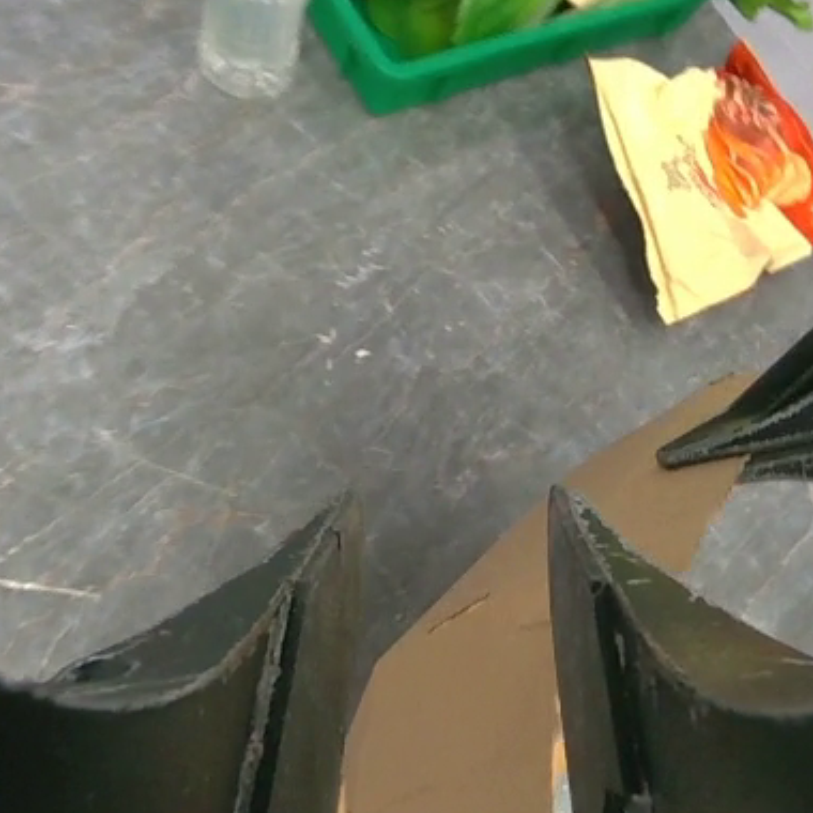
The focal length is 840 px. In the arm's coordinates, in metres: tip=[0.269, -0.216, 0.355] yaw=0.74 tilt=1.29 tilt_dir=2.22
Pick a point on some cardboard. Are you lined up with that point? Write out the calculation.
Cardboard: at (454, 743)
Going straight down, the gripper lands at: (258, 683)
Gap right in the image: about 0.034 m
Gap up in the image: about -0.037 m
Image right, in the arm's axes = (cos(yaw), sin(yaw)) = (cos(0.74), sin(0.74)) = (0.738, 0.674)
Image up, in the arm's axes = (-sin(yaw), cos(yaw)) = (-0.674, 0.738)
Move = gap right * image right + gap up * image up = 0.034 * (0.738, 0.674) + (-0.037) * (-0.674, 0.738) = (0.050, -0.004) m
Goal = tip + move = (0.269, -0.216) + (0.050, -0.004) = (0.319, -0.220) m
Length of the move = sqrt(0.050^2 + (-0.004)^2) = 0.050 m
Lined up (within 0.02 m)? 0.050 >= 0.02, so no
